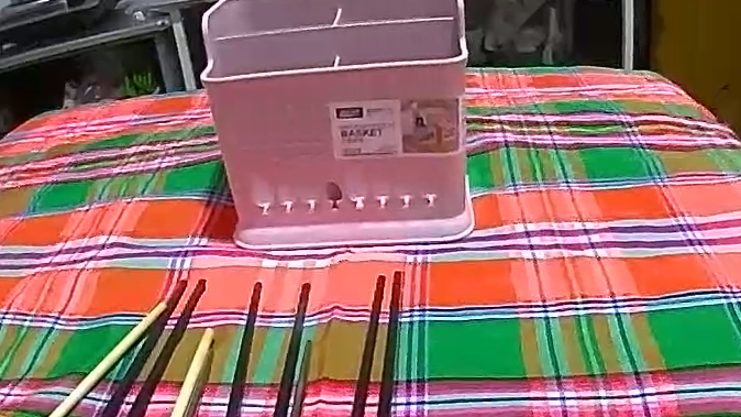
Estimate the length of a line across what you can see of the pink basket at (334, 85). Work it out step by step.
Physical size ≈ 13.8 cm
Opposite edges: (214, 119), (462, 107)
Size in pixels = sqrt((462 - 214)^2 + (119 - 107)^2) = 248 px
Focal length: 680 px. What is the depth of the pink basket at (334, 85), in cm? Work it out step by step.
Distance from the camera = focal length * physical size / size in pixels = 680 * 13.8 / 248 = 37.8 cm
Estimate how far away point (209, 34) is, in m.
0.377
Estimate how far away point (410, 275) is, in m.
0.364
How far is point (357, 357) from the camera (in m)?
0.314
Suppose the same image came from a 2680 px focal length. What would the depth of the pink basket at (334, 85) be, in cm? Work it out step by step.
Distance from the camera = focal length * physical size / size in pixels = 2680 * 13.8 / 248 = 149.1 cm
